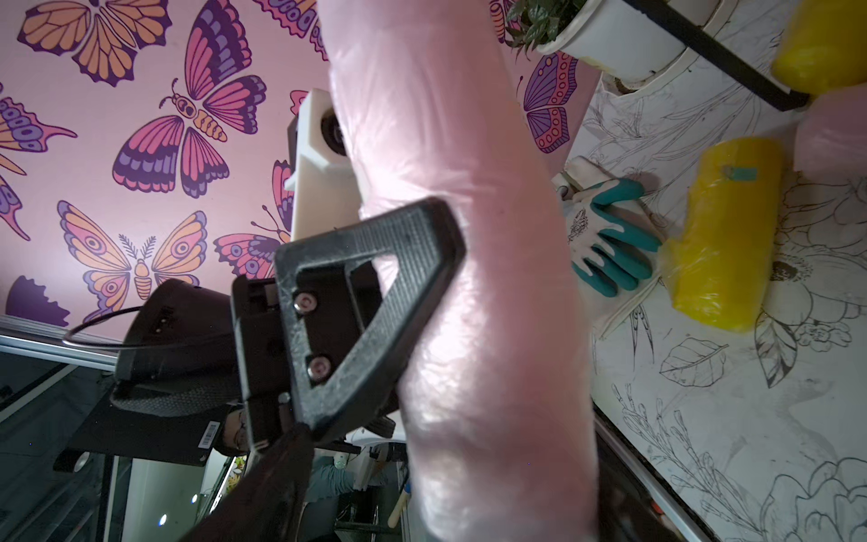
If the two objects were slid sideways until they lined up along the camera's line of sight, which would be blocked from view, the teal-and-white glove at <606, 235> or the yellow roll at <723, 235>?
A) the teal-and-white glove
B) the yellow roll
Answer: A)
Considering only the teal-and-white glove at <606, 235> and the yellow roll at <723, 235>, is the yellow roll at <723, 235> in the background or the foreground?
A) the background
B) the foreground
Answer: B)
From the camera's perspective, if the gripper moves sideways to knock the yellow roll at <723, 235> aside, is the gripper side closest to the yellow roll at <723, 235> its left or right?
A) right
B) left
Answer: A)
